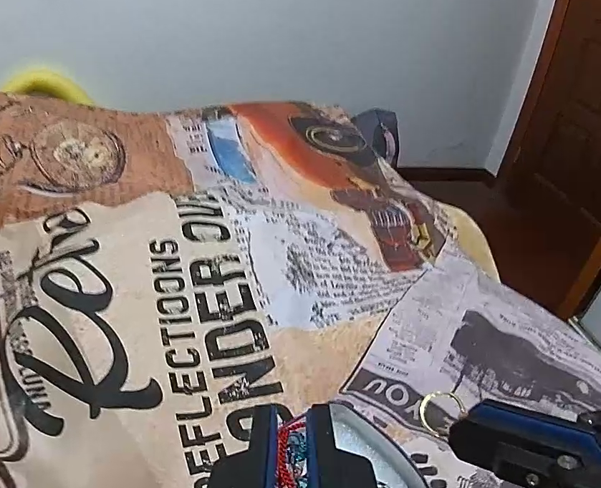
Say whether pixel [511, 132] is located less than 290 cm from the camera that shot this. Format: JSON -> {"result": true}
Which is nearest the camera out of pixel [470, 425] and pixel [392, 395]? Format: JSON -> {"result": "pixel [470, 425]"}
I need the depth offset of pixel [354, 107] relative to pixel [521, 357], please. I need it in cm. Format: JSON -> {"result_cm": 135.9}
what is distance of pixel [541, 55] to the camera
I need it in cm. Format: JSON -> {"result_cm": 175.9}
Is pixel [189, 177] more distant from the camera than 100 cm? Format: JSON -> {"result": false}
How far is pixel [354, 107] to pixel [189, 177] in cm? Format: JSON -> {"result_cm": 125.3}
